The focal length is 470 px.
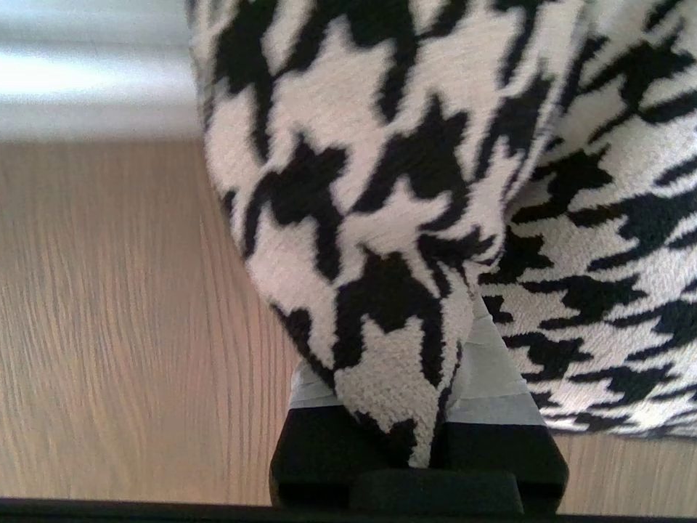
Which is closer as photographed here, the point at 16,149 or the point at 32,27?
the point at 32,27

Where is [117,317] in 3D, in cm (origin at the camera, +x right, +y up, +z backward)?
(-14.7, -3.6, -30.1)

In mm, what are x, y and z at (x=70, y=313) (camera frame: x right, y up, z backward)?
(-174, -33, -294)

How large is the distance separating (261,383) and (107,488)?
0.129 meters

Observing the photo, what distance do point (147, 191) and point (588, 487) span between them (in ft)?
1.464

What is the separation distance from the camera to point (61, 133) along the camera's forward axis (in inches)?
10.66

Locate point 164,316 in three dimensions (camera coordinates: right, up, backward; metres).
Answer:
(-0.120, -0.036, -0.308)

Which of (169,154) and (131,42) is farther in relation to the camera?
(169,154)

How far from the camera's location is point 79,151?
10.82 inches

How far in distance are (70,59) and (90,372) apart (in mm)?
192

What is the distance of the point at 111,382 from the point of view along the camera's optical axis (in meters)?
0.309

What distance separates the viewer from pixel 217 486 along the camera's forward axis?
0.344m

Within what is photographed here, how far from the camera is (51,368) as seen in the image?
0.299m

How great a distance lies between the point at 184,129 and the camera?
286 millimetres

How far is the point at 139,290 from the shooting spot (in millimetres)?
300

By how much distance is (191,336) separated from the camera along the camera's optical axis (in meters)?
0.315

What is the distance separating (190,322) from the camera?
12.30 inches

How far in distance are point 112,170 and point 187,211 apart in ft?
0.158

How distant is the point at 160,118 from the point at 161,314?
0.403 feet

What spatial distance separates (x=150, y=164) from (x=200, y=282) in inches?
3.12

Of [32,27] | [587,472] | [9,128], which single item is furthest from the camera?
[587,472]

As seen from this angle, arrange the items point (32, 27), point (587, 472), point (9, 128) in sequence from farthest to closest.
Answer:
point (587, 472) > point (9, 128) > point (32, 27)

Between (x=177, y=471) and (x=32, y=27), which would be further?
(x=177, y=471)
